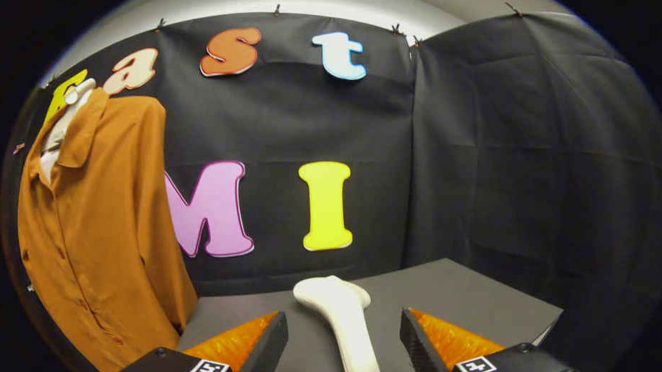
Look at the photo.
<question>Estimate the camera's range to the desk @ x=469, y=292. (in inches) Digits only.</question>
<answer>11.1</answer>
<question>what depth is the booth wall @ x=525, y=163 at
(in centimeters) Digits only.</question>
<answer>54.3</answer>
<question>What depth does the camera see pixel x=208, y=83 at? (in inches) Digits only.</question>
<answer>24.3</answer>
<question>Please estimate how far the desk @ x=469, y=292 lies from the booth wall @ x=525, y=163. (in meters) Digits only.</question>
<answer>0.548</answer>
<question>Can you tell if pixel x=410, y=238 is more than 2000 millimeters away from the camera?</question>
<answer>no</answer>
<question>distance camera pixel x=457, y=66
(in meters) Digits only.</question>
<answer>0.742</answer>
